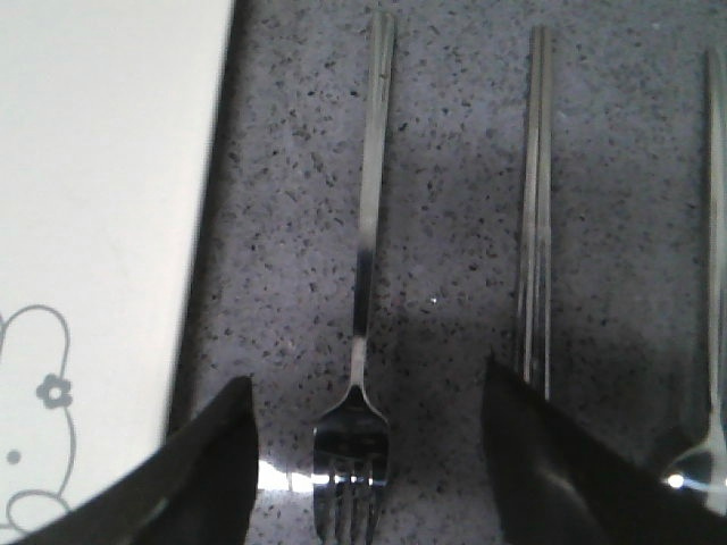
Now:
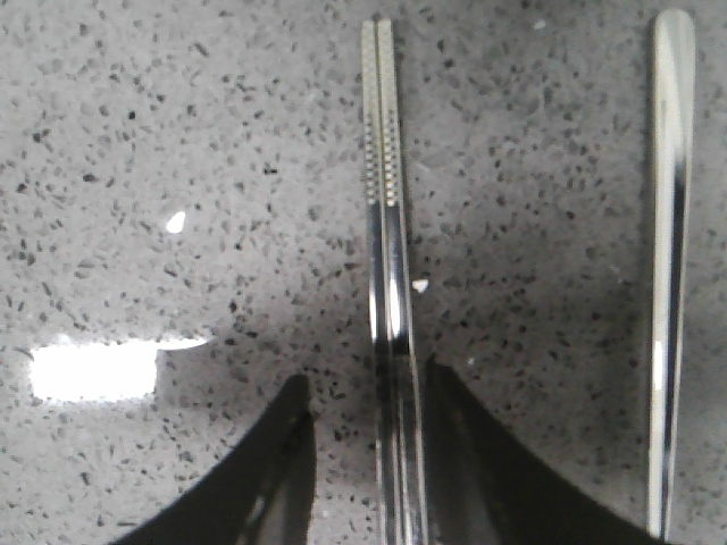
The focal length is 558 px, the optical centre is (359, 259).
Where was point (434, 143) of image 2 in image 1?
[570, 101]
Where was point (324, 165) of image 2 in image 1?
[500, 105]
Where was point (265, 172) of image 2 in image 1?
[462, 104]
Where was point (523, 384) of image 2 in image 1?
[619, 264]
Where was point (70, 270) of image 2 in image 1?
[330, 147]
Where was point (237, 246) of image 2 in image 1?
[438, 147]
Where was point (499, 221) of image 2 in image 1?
[609, 155]
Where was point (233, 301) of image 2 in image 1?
[430, 181]
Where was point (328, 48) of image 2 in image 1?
[511, 39]
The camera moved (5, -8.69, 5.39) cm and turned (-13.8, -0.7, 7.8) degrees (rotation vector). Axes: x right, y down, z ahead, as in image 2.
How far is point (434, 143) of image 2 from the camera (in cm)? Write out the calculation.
Match in image 1: (570, 101)
Lens distortion: small
Without the rotation = (570, 101) rotated by (13.8, 0.7, -7.8) degrees = (566, -92)
Shift in y = -92 - 143 = -235 px
Pixels from centre = -92 - 259 = -351 px
Depth = (focal length × move down - pixels from centre × move ahead) / shift = (558 × (-8.69) - (-351) × 5.39) / (-235) = (-4849.02 - (-1891.89)) / (-235) = -2957.13 / (-235) = 12.6 cm
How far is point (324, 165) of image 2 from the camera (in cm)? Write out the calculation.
Match in image 1: (500, 105)
Lens distortion: small
Without the rotation = (500, 105) rotated by (13.8, 0.7, -7.8) degrees = (489, -75)
Shift in y = -75 - 165 = -240 px
Pixels from centre = -75 - 259 = -334 px
Depth = (focal length × move down - pixels from centre × move ahead) / shift = (558 × (-8.69) - (-334) × 5.39) / (-240) = (-4849.02 - (-1800.26)) / (-240) = -3048.76 / (-240) = 12.7 cm
